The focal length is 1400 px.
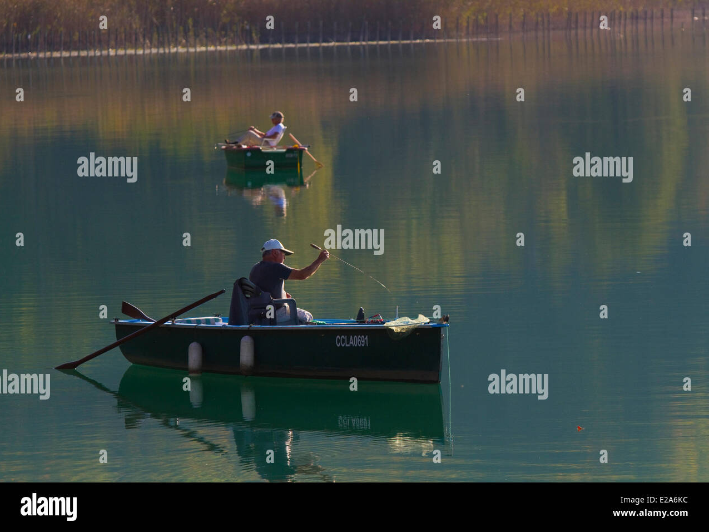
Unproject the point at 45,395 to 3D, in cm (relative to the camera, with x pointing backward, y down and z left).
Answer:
(-1781, 165, 393)

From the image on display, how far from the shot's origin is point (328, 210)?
32.0m

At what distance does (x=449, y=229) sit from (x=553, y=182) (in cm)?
759

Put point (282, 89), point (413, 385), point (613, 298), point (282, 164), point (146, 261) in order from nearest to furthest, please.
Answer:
point (413, 385)
point (613, 298)
point (146, 261)
point (282, 164)
point (282, 89)

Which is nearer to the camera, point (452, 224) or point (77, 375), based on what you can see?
point (77, 375)

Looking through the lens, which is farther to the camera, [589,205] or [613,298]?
[589,205]

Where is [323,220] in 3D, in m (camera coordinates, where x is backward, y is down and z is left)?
(-30.44, -0.98, 0.66)

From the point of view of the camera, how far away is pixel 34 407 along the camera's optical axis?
17359mm

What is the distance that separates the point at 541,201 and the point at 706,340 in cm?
1329

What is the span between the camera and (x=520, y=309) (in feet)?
69.0

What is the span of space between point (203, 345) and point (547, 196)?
16.8m

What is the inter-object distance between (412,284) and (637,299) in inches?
143

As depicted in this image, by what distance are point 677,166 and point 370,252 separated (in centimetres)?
1416

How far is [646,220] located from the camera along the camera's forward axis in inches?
1135

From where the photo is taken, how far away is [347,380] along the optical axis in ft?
56.1

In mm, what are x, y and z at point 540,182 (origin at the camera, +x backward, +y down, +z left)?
(-35313, -2109, -4694)

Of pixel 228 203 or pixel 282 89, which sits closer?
pixel 228 203

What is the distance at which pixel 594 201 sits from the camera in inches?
1251

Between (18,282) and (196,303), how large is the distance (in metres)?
8.04

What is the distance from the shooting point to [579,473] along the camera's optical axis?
14000 mm

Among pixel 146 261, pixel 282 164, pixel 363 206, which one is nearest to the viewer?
pixel 146 261

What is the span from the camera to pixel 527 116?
5310cm

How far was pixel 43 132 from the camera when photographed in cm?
5422
